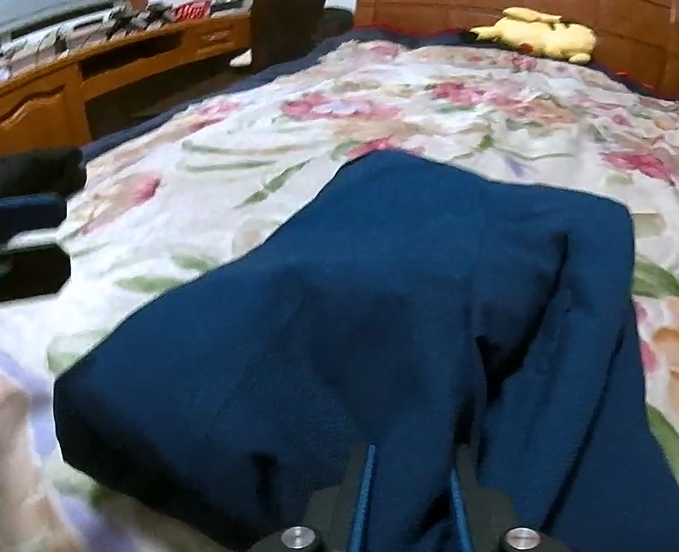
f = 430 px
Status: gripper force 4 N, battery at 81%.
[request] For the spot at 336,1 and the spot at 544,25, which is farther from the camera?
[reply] The spot at 336,1
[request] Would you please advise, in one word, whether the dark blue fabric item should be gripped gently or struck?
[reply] Gently
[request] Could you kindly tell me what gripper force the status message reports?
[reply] 4 N
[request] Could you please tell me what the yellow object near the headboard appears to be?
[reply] A plush toy
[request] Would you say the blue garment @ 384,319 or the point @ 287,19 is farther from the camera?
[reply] The point @ 287,19
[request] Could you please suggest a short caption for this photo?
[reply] Gripper reaching for clothing on a bed
